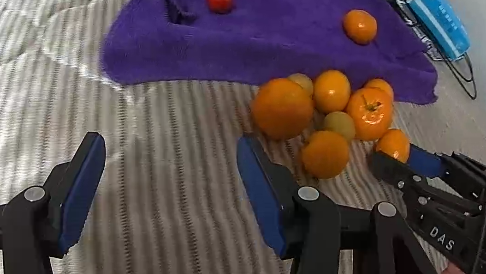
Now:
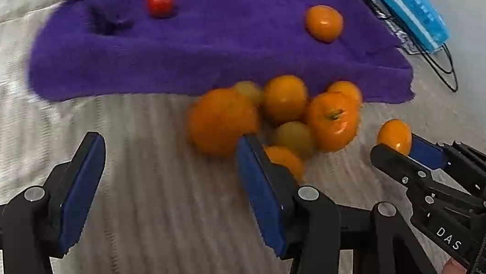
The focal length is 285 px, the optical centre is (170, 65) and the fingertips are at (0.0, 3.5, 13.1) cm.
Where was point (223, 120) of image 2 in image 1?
[283, 106]
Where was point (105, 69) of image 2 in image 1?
[176, 56]
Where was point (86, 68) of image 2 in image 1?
[159, 54]
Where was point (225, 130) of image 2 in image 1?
[285, 115]
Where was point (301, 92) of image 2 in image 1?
[345, 86]
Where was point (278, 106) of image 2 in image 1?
[326, 96]
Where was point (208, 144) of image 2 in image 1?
[271, 128]
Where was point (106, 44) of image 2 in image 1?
[178, 33]
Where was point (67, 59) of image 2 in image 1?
[143, 45]
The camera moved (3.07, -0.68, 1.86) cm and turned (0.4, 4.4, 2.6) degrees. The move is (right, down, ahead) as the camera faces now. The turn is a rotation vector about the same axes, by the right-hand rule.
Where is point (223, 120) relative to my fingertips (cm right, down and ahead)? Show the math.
Same point in image 1: (283, 106)
Lens distortion: too large to triangulate
Depth ≈ 15.1 cm
Right of the camera = (x − centre x) × depth ÷ focal length = (223 − 170) × 15.1 ÷ 285 = 2.8 cm
Down from the camera = (y − centre y) × depth ÷ focal length = (120 − 65) × 15.1 ÷ 285 = 2.9 cm
From the fingertips = (right, down, depth) − fingertips = (2.8, 2.9, 15.1) − (0.0, 3.5, 13.1) = (2.8, -0.6, 2.0) cm
If I closed now, would that point be between the fingertips? no
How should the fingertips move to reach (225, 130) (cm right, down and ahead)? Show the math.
Same point in image 1: (285, 115)
Lens distortion: too large to triangulate
Depth ≈ 15.0 cm
Right of the camera = (x − centre x) × depth ÷ focal length = (225 − 170) × 15.0 ÷ 285 = 2.9 cm
Down from the camera = (y − centre y) × depth ÷ focal length = (130 − 65) × 15.0 ÷ 285 = 3.4 cm
From the fingertips = (right, down, depth) − fingertips = (2.9, 3.4, 15.0) − (0.0, 3.5, 13.1) = (2.9, -0.1, 1.9) cm
If I closed now, would that point be between the fingertips? no
